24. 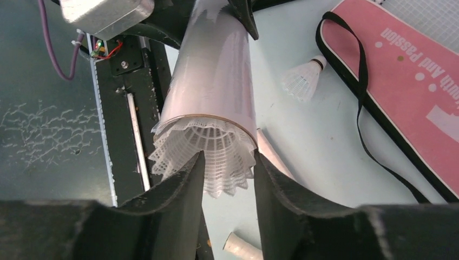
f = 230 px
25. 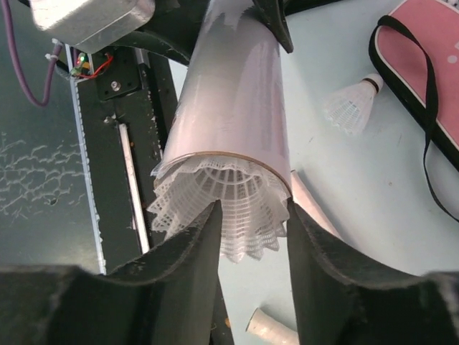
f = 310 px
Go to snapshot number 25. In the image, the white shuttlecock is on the right.
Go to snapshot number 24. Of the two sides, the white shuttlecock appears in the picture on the right.
